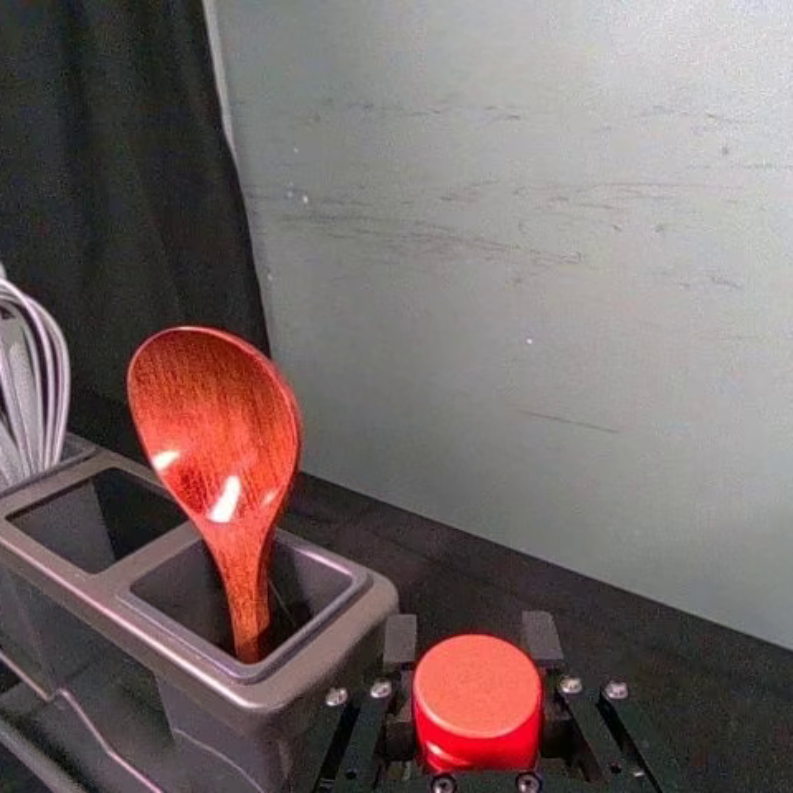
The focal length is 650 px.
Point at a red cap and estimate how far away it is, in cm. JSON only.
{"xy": [476, 686], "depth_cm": 13.3}
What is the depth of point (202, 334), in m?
0.202
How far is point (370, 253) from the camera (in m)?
0.815
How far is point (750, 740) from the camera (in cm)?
32.2
